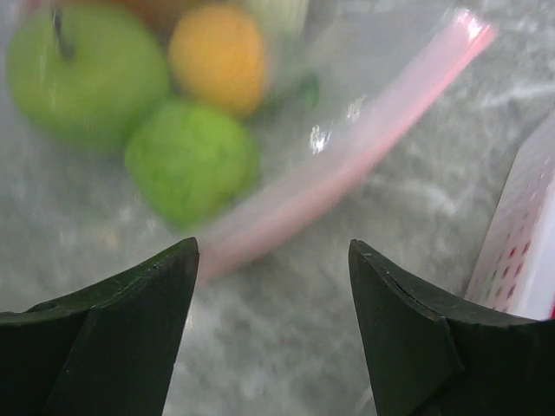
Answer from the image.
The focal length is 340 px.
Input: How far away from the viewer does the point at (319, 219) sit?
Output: Estimated at 22.1 cm.
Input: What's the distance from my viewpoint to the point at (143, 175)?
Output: Maybe 17.0 cm.
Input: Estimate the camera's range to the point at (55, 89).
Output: Depth: 16.0 cm.
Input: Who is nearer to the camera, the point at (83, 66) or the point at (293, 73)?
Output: The point at (83, 66) is in front.
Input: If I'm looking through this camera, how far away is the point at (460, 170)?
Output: About 23.3 cm from the camera.
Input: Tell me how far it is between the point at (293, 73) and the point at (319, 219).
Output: About 10.5 cm, straight-line.
